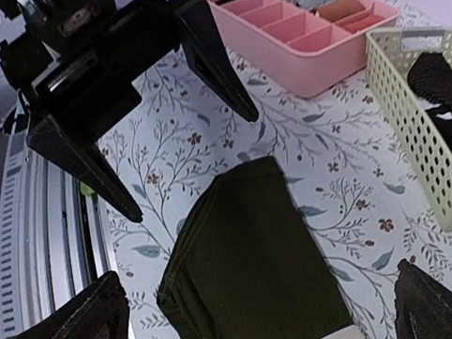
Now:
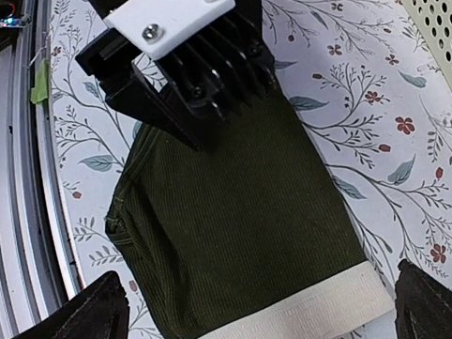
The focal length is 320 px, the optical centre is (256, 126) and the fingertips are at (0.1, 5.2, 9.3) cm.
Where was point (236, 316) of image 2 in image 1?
out of view
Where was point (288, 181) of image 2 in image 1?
[296, 268]
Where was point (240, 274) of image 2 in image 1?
[260, 334]
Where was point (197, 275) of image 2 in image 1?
[228, 335]
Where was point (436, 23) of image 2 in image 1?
[413, 141]
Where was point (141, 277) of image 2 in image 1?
[185, 337]
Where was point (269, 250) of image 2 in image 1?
[281, 317]
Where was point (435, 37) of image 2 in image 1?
[413, 152]
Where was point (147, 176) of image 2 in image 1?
[190, 263]
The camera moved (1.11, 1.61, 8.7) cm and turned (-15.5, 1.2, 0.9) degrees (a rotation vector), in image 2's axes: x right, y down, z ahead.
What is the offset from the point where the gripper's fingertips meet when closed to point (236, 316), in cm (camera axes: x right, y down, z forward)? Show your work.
Match in image 1: out of view, so can't triangulate
Estimated depth ≈ 17.4 cm
Right of the camera ≈ -1.2 cm
Down from the camera ≈ 11.8 cm
From the fingertips = (right, down, depth) − fingertips = (-1.2, 11.8, 17.4) − (0.1, 5.2, 9.3) = (-1.3, 6.6, 8.1) cm
Is that point where the fingertips would close? no
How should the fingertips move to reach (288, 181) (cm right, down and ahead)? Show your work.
Match in image 1: (296, 268)
Lens distortion: too large to triangulate
Estimated depth ≈ 21.5 cm
Right of the camera = (x − centre x) × depth / focal length = (288 − 256) × 21.5 / 320 = 2.1 cm
Down from the camera = (y − centre y) × depth / focal length = (181 − 126) × 21.5 / 320 = 3.7 cm
From the fingertips = (right, down, depth) − fingertips = (2.1, 3.7, 21.5) − (0.1, 5.2, 9.3) = (2.0, -1.5, 12.2) cm
Is that point where the fingertips would close? no
